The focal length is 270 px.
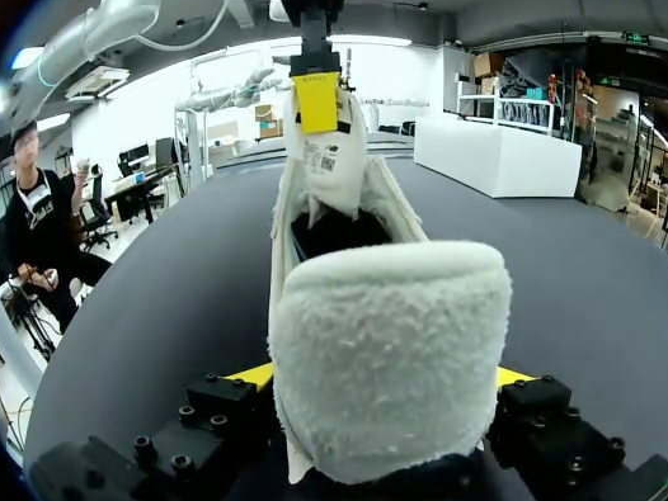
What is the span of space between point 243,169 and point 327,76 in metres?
0.87

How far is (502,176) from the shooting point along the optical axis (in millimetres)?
411

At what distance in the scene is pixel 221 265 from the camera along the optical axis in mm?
282

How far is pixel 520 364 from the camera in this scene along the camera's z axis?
0.423 ft

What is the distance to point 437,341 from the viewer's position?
0.05 m

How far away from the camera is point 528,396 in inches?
2.23

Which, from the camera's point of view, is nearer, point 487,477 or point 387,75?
point 487,477

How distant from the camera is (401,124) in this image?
342.8 cm

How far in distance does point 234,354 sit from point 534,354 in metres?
0.21

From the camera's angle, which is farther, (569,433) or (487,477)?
(487,477)

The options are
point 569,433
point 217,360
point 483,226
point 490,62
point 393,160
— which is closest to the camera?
point 569,433

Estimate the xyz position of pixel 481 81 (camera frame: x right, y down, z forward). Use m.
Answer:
(2.467, -3.128, 3.548)

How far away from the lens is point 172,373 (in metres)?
0.15

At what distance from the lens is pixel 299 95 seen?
12.9cm

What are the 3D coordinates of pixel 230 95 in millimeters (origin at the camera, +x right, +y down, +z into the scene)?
(-732, -1023, 1474)

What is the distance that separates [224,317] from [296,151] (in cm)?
14.2

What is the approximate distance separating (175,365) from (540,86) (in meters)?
3.79

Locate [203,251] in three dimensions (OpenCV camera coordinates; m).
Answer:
(-0.172, -0.001, 0.321)

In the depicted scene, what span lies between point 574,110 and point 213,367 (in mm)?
3659

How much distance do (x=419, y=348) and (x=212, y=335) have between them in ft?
0.61

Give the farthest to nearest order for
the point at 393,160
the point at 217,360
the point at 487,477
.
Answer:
1. the point at 393,160
2. the point at 217,360
3. the point at 487,477

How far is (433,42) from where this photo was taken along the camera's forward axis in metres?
3.57
